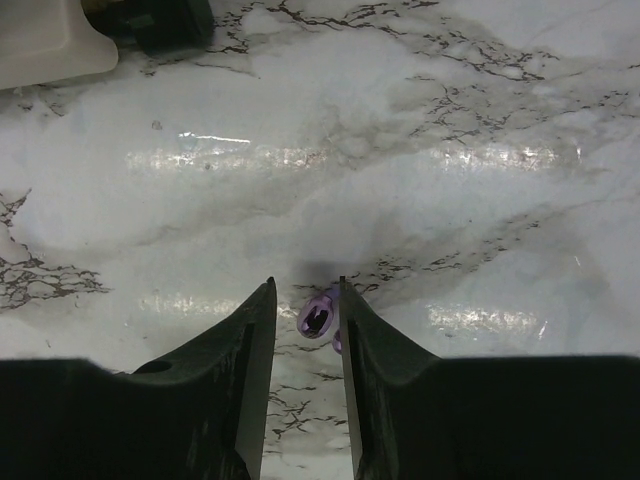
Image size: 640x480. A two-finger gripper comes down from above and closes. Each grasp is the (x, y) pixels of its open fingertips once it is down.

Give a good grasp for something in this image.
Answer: [[284, 287], [350, 327]]

